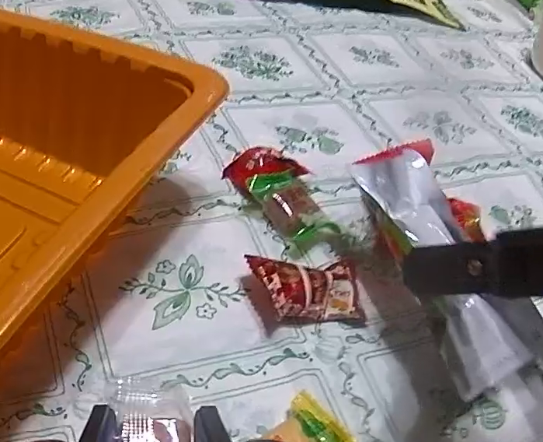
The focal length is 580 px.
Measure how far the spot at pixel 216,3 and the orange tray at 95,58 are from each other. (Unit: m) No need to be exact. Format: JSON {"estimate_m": 0.23}
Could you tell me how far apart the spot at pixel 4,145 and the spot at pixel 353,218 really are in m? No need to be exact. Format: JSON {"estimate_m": 0.19}
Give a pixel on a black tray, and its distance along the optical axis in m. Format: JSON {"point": null, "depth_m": null}
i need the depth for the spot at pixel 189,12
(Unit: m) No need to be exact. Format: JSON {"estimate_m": 0.43}
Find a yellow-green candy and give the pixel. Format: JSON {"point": [317, 428]}
